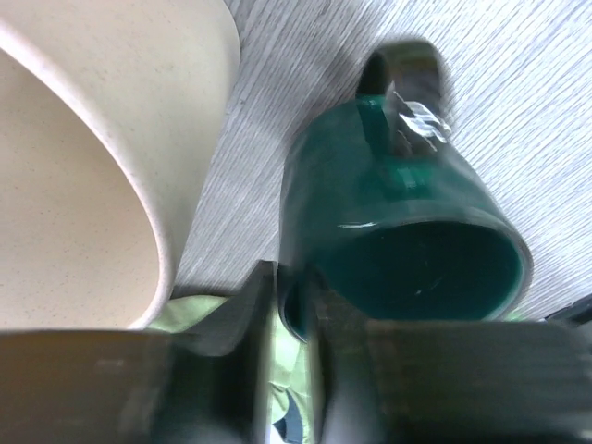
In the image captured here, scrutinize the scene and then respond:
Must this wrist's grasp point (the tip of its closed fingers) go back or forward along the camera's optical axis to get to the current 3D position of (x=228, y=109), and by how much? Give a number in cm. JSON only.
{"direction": "forward", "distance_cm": 3.3}

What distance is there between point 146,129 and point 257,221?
0.525 feet

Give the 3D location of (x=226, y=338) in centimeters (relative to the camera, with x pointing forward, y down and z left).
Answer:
(7.1, 2.2, 1.4)

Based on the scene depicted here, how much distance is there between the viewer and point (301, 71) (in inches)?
6.59

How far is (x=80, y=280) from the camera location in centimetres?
10.1

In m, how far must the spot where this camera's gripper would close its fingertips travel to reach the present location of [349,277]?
0.033

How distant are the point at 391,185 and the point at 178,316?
19.4 centimetres

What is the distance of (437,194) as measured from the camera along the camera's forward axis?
4.35 inches

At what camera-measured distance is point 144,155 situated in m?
0.066

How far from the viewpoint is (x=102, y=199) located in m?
0.126

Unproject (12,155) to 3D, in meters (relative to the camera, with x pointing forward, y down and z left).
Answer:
(0.120, -0.023, 0.095)

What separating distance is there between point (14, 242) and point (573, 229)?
268 mm

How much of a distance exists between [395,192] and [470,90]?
0.289ft

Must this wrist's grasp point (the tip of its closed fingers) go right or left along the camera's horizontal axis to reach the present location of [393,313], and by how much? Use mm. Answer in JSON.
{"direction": "right", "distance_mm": 46}

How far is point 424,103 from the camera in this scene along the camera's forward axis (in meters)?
0.126

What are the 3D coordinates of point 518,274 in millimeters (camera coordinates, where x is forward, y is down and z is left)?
(124, 17, -76)

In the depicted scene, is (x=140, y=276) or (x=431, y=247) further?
(x=431, y=247)

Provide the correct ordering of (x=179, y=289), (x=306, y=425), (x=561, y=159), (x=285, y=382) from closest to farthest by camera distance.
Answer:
1. (x=561, y=159)
2. (x=179, y=289)
3. (x=285, y=382)
4. (x=306, y=425)

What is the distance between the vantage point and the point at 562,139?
0.581 feet

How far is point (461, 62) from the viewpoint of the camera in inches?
6.25

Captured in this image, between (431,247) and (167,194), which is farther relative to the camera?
(431,247)

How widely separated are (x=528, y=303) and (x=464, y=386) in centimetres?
27.5

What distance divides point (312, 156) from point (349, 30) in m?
0.058

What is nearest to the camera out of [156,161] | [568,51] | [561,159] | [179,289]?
[156,161]

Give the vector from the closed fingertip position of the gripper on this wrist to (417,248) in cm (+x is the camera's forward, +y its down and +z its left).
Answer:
(2.6, -0.6, -6.2)

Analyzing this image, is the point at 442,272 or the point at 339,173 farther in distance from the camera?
the point at 442,272

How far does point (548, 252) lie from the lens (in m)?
0.224
